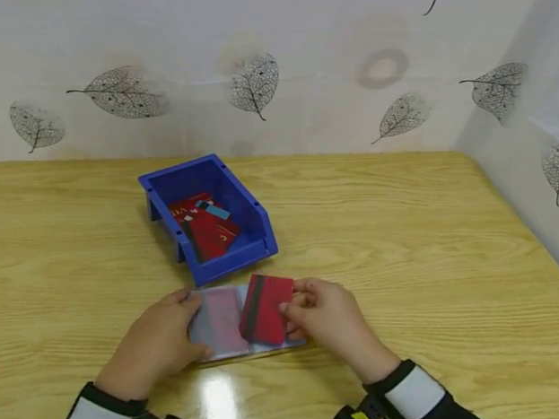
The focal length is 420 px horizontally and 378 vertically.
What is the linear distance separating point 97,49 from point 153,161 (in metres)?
0.238

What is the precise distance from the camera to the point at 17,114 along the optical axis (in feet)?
1.863

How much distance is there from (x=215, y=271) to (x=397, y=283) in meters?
0.245

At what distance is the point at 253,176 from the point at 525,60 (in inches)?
17.08

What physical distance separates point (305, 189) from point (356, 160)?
12.7 centimetres

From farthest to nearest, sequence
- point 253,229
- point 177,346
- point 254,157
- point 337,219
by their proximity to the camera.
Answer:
point 254,157, point 337,219, point 253,229, point 177,346

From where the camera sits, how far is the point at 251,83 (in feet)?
1.975

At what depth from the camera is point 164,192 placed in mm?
626

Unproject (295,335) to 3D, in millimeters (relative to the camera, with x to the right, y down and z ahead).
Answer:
(16, 159, 498)

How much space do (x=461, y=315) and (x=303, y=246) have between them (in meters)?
0.217

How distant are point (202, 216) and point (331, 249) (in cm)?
19.1

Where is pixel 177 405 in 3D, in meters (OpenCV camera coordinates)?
(-0.107, 0.227, 0.443)

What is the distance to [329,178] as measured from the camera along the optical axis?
0.717 meters

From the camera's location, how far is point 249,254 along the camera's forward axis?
0.550 metres

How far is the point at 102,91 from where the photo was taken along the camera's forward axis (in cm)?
55.8

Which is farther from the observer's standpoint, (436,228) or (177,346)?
(436,228)

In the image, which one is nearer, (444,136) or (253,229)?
(253,229)

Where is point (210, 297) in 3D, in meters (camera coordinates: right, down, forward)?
(-0.084, 0.119, 0.515)

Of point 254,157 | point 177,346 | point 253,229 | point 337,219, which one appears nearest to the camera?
point 177,346

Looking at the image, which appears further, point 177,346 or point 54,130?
point 54,130

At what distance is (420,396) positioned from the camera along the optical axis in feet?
1.323

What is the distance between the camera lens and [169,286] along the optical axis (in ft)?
1.767

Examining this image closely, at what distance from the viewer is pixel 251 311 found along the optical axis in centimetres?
50.9
